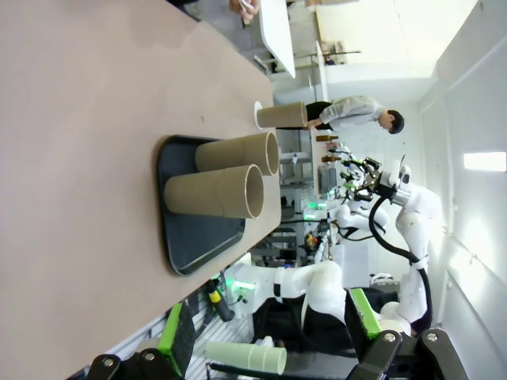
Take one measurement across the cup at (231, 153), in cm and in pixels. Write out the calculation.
Physical span: about 17.0 cm
Edge pixels: (196, 153), (278, 153)
Apparent span = 278 - 196 = 82 px
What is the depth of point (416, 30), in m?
3.14
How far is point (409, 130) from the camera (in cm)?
426.3
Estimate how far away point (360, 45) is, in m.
3.52
